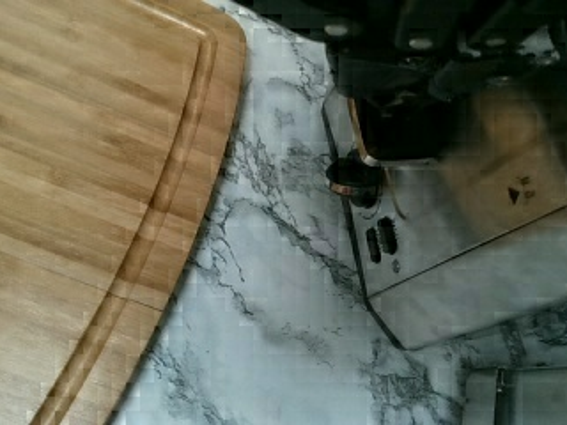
Estimate how far the point at column 91, row 186 lies from the point at column 277, row 270 in the physical scene.

It's about 10.0cm.

what depth is the point at column 365, row 284 at

The depth is 25.9cm.

How far is the point at column 365, row 284 to the point at column 140, row 284?

About 10.4cm apart.

The point at column 277, row 270 is how far from the camera?

28.5cm or so.

